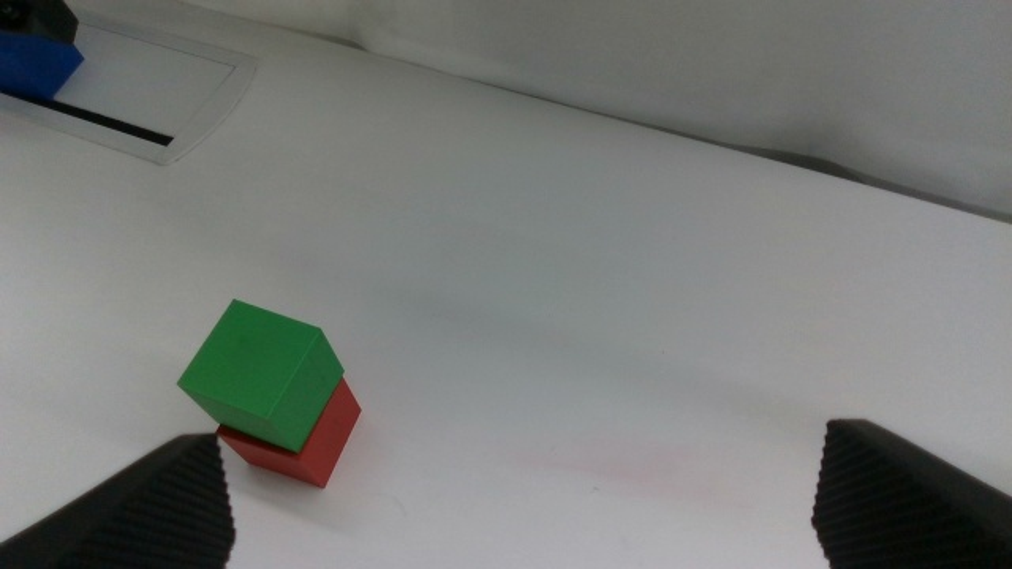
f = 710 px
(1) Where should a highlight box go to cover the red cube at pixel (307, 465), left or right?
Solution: left
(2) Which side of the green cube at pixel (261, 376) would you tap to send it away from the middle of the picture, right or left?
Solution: right
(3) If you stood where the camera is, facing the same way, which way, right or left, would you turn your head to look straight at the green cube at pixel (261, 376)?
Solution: left
